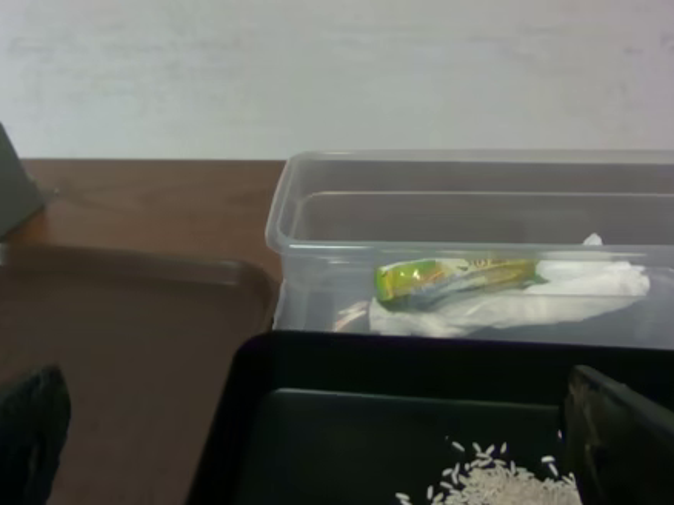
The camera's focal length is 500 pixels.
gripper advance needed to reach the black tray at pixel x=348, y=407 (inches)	6
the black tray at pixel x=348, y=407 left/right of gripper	right
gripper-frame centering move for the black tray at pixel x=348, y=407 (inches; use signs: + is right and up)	[1, -6]
